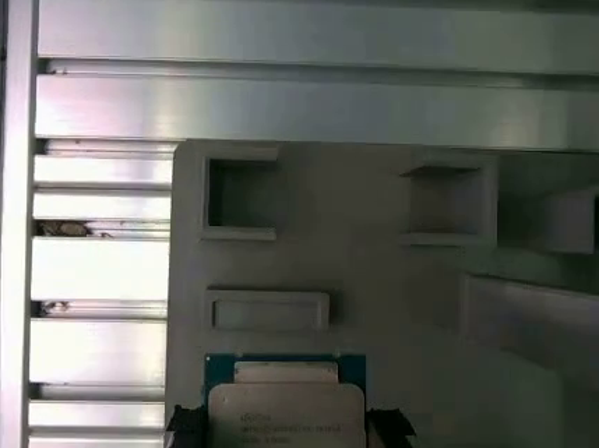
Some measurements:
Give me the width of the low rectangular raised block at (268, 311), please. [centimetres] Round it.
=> 2 cm
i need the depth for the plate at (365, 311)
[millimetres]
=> 267 mm
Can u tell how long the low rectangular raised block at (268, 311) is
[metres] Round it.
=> 0.05 m
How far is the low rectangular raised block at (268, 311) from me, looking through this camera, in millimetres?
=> 253 mm
